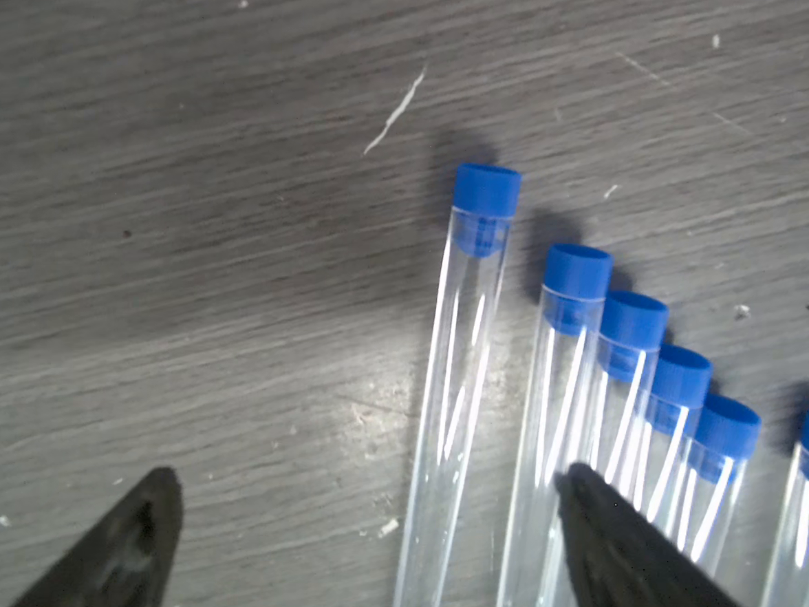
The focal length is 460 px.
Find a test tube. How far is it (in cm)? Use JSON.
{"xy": [483, 185], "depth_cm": 11.0}
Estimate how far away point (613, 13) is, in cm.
11.5
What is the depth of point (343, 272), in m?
0.125
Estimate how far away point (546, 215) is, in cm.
12.5
